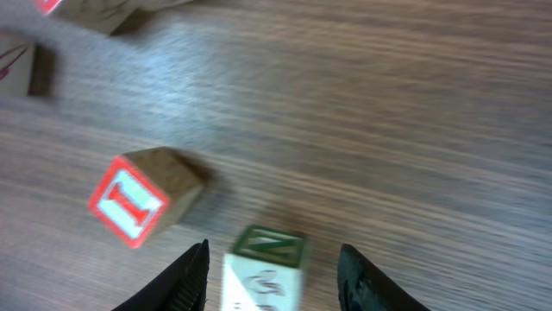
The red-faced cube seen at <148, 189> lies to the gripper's left.
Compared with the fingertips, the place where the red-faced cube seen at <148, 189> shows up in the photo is higher.
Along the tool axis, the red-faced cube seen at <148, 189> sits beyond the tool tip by 0.02 m.
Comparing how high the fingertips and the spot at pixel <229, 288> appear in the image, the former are higher.
